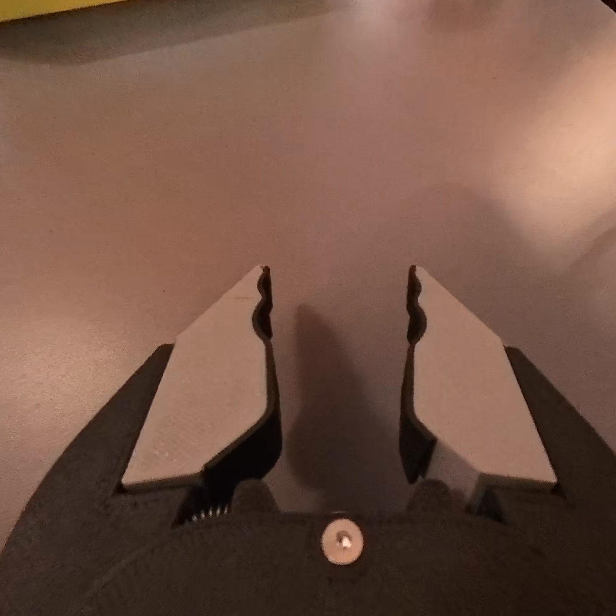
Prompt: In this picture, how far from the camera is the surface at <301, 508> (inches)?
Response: 5.6 inches

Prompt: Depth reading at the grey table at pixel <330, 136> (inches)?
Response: 8.7 inches

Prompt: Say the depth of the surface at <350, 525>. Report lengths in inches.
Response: 2.1 inches

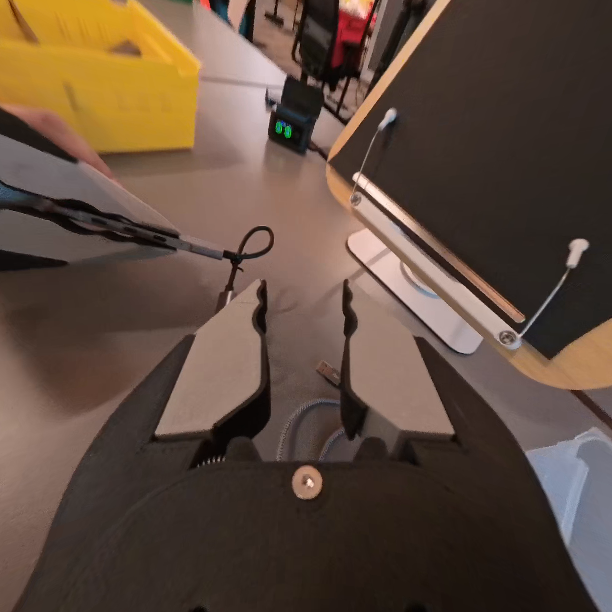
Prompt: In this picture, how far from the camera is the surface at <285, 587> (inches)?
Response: 1.5 inches

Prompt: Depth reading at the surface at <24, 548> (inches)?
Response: 5.5 inches

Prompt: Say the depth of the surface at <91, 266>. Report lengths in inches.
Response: 9.5 inches

